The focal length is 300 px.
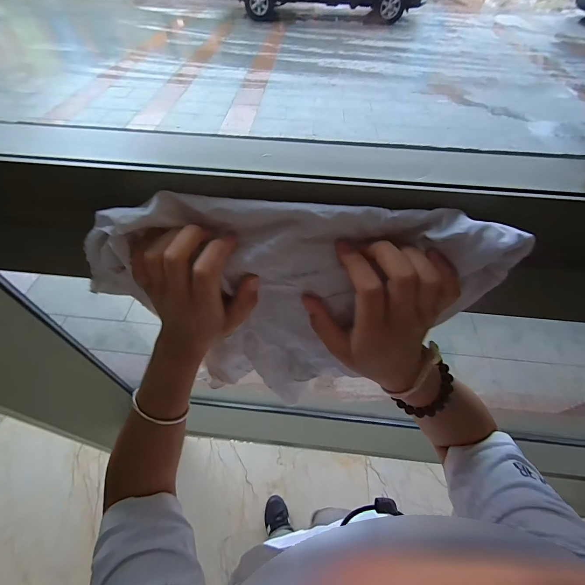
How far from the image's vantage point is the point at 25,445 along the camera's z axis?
1.466 meters

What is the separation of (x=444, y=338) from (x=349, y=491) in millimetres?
1187

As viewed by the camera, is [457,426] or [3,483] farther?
[3,483]

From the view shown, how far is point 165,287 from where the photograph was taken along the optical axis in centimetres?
22.9

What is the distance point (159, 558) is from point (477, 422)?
350mm

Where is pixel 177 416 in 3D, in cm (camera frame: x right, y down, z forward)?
(-12.1, 12.9, 31.9)

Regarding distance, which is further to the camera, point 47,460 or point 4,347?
point 47,460

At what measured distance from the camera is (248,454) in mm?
1452

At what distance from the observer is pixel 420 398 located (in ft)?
1.032

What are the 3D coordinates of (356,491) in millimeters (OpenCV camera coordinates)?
(282, 872, 1389)

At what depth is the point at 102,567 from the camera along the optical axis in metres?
0.275

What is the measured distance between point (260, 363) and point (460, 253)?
0.731ft

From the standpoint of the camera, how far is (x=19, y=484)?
55.44 inches

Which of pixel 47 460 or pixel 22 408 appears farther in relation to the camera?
pixel 47 460

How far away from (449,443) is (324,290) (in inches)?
10.39

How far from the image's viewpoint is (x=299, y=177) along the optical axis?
0.206 meters

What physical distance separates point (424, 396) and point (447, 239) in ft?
0.588

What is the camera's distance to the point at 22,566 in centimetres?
128.6

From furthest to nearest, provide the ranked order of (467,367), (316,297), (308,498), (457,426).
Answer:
(467,367) > (308,498) > (457,426) > (316,297)

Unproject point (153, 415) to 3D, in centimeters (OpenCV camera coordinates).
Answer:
(-14.3, 12.4, 30.9)

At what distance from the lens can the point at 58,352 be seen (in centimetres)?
76.5

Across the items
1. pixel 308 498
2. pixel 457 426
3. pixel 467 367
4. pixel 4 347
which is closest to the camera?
pixel 457 426

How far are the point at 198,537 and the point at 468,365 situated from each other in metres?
1.785
